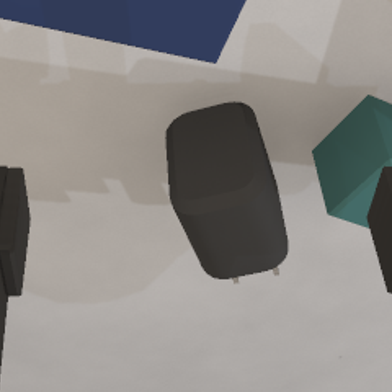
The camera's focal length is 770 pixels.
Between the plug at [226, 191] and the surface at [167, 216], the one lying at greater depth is the surface at [167, 216].
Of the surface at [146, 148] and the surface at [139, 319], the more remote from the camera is the surface at [139, 319].
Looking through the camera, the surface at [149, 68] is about 208 millimeters away.
